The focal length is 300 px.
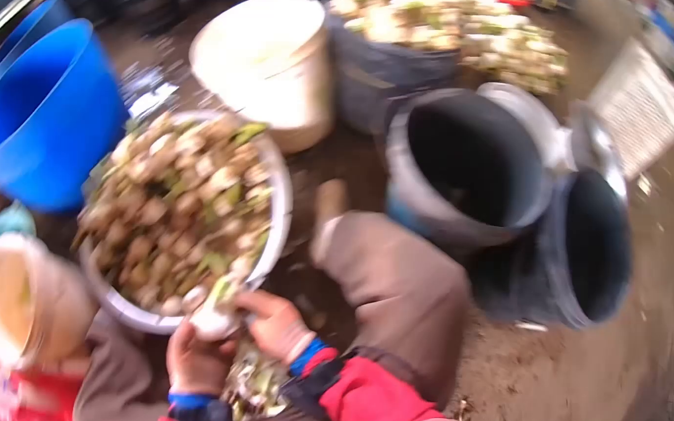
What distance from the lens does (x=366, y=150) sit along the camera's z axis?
0.90 m

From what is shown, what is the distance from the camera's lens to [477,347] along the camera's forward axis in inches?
27.24

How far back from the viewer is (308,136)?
801mm

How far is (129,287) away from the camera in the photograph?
57.3cm

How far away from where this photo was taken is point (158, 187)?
587 mm

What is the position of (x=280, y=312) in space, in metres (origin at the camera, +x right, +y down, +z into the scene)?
(-0.076, 0.145, 0.405)

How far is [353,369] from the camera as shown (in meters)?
0.37

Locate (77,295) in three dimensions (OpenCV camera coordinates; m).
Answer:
(-0.538, 0.200, 0.446)

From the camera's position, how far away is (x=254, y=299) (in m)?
0.41

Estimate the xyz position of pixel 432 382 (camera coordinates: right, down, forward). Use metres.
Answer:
(0.132, 0.225, 0.337)

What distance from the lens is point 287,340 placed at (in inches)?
15.33

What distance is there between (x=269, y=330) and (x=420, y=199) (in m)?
0.31

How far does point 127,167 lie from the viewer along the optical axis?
1.765 feet
